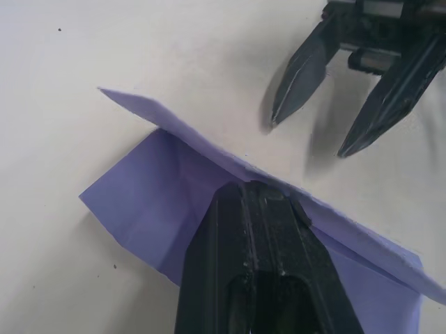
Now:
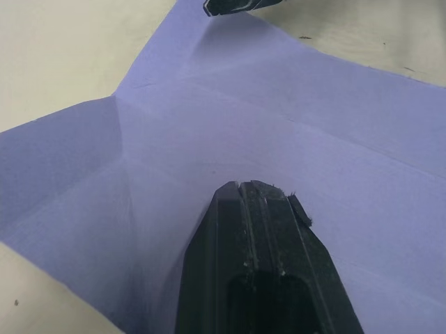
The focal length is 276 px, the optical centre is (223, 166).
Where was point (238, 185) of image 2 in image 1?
on the gripper
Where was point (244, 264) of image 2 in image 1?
on the gripper
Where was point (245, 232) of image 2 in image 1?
on the gripper
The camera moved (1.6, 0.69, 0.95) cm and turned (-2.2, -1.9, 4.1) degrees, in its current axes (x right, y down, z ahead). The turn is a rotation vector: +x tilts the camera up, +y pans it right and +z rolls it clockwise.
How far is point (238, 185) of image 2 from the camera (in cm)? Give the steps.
Same point in image 1: it moves with the camera, so can't triangulate
Estimated depth ~ 8.1 cm
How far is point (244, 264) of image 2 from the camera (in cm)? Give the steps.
Same point in image 1: it moves with the camera, so can't triangulate
Estimated depth ~ 5.7 cm
